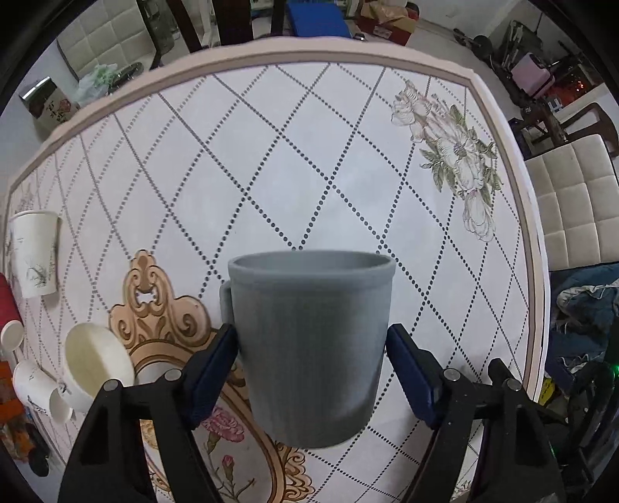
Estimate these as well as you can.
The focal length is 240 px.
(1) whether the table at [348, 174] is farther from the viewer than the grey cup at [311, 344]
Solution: yes
